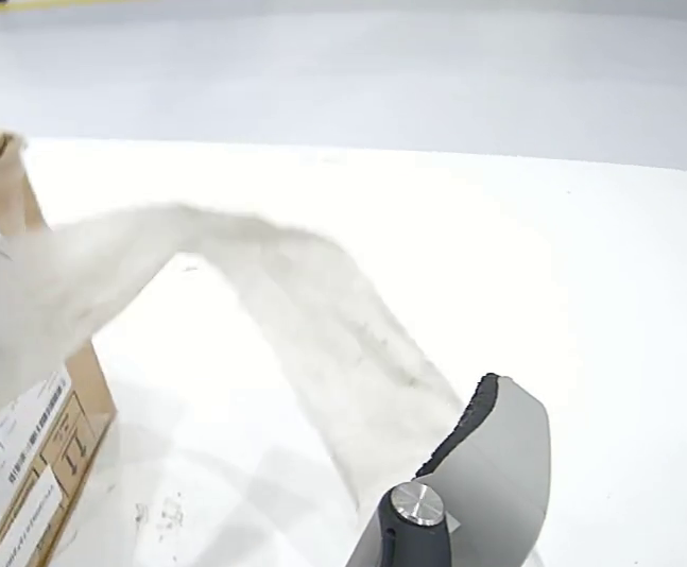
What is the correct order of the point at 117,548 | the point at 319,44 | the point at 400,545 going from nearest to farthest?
the point at 400,545, the point at 117,548, the point at 319,44

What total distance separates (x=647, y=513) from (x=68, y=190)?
0.42 meters

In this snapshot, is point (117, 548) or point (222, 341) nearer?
point (117, 548)

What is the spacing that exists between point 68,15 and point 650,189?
2689 mm

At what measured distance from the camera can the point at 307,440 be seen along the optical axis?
10.26 inches

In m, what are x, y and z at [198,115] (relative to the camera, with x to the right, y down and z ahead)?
(-0.492, -0.566, 1.742)

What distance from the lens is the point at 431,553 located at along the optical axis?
7.3cm

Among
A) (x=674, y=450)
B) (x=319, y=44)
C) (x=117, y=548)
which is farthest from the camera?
(x=319, y=44)

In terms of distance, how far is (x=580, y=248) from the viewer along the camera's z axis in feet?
1.27

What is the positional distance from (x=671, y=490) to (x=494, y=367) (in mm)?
97

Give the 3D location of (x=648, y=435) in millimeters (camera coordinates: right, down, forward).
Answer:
(151, 78, 291)

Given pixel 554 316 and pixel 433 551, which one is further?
pixel 554 316

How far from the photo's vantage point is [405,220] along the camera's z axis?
0.39 m

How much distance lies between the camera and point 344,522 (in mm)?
234

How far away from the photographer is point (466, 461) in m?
0.09

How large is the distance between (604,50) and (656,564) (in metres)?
2.31

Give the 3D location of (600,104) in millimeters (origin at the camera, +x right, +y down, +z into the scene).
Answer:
(785, -550, 1918)

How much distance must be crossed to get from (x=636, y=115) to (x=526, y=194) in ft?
5.61

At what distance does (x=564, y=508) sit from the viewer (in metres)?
0.26

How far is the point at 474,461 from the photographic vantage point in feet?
0.28

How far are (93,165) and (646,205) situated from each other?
0.42 m

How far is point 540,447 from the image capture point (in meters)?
0.09

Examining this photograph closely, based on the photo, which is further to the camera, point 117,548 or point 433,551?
point 117,548
